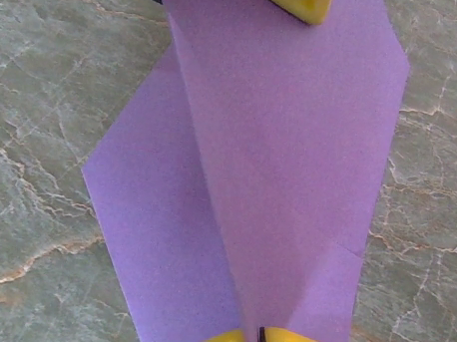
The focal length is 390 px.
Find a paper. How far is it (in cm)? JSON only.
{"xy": [289, 104], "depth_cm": 12.1}
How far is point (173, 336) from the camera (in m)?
0.110
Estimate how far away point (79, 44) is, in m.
0.154
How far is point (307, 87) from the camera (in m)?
0.125
